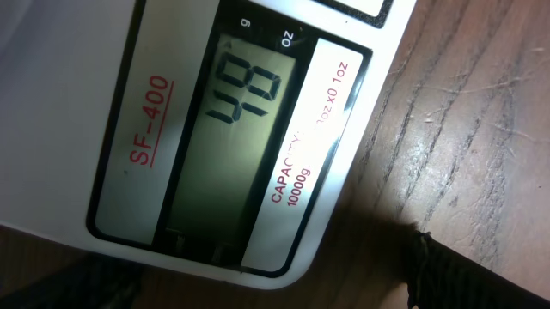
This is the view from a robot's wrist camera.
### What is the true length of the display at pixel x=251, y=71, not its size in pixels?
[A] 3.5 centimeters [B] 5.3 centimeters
B

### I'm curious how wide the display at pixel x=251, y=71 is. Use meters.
0.019 meters

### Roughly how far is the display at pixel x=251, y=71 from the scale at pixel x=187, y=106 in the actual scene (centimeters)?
1.8 centimeters

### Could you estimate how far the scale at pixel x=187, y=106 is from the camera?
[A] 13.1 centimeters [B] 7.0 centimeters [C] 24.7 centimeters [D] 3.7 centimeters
B

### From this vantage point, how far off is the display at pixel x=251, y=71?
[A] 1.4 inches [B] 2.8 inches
B

